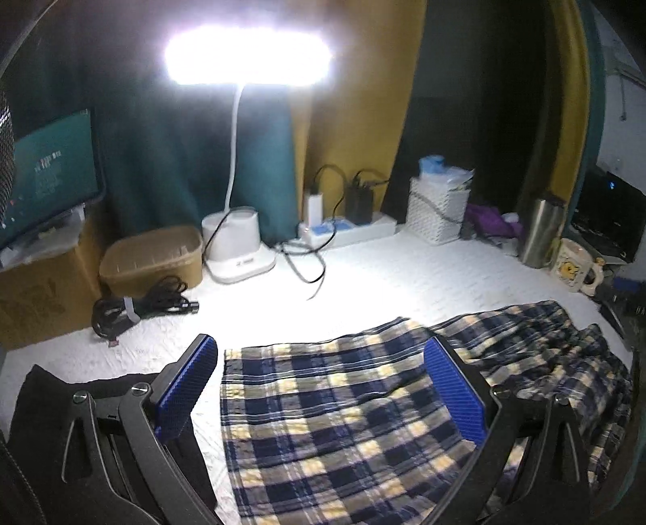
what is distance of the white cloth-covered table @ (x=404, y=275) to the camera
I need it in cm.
The camera is 37.2 cm from the white cloth-covered table @ (x=404, y=275).
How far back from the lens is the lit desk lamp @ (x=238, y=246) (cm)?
Roughly 36.3 cm.
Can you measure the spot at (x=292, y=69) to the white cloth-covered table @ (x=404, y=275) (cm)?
32.0 cm or so.
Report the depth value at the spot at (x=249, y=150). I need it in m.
Roughly 0.296 m from the viewpoint.
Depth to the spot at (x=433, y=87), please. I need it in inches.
Depth: 15.5 in.
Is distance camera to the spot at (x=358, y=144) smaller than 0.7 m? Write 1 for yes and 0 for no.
1
